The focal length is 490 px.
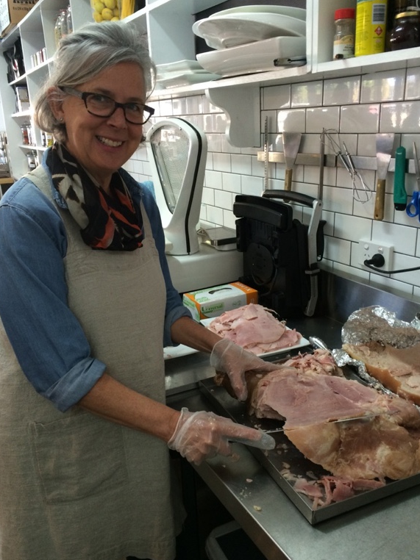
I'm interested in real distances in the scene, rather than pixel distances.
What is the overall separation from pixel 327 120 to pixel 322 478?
1.07 meters

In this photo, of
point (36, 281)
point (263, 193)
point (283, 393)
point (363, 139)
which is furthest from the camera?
point (263, 193)

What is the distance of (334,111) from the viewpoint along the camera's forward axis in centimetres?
146

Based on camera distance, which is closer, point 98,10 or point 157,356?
point 157,356

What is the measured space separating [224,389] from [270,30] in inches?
35.8

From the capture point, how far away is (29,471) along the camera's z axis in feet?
3.23

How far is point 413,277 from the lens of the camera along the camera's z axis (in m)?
1.35

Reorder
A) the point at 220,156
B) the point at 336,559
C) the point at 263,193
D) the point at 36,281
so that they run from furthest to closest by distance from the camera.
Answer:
the point at 220,156 > the point at 263,193 > the point at 36,281 > the point at 336,559

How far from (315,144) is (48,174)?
923mm

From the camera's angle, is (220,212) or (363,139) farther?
(220,212)

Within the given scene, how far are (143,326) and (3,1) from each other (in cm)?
369

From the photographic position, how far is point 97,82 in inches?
35.4

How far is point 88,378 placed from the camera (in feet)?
2.79

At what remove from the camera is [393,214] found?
136 cm

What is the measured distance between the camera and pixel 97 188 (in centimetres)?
95

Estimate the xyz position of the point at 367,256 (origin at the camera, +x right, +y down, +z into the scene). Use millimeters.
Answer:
(472, -69, 1464)

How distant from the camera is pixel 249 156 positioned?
1.89m

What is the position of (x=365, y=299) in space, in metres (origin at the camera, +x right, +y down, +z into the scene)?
(0.46, 0.06, 1.45)

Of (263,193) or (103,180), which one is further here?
(263,193)

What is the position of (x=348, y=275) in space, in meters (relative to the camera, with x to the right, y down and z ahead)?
(0.43, -0.01, 1.53)

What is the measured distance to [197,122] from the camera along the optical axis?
2.20 meters

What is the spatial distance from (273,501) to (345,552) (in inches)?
5.7

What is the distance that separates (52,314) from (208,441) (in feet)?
1.15
